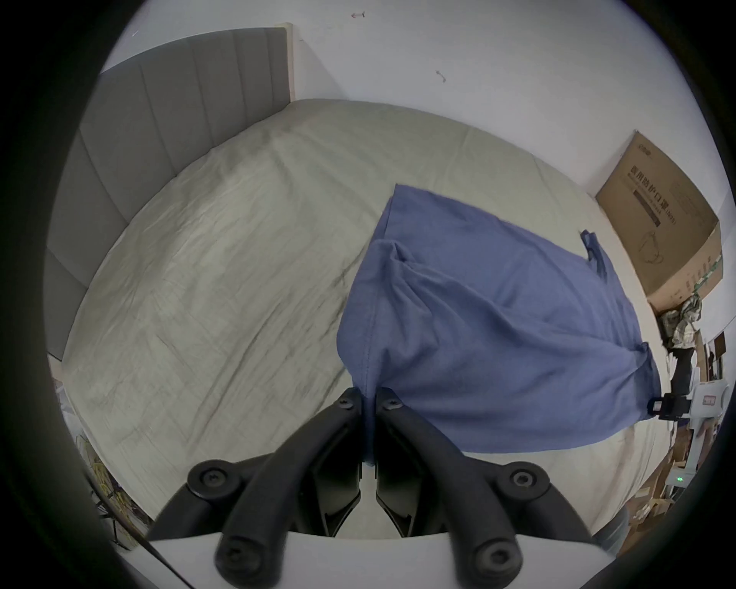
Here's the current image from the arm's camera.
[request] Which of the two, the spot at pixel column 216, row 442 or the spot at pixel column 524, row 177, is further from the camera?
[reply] spot at pixel column 524, row 177
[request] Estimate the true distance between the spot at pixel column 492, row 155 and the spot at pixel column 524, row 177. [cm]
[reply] 10.8
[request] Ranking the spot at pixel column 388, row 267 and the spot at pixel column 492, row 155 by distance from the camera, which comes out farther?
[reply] spot at pixel column 492, row 155
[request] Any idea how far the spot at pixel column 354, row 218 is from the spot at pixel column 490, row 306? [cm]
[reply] 18.8
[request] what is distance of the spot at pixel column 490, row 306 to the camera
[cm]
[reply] 19.7
